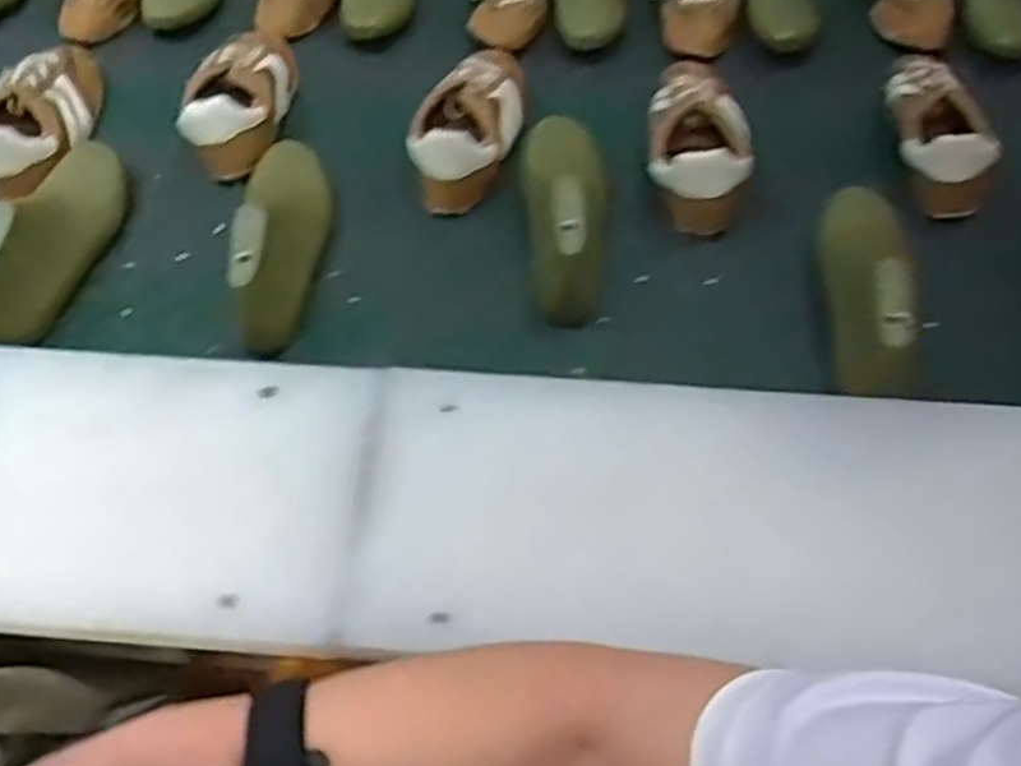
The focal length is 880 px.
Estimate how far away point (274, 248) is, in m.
0.802
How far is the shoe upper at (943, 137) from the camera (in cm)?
96.7
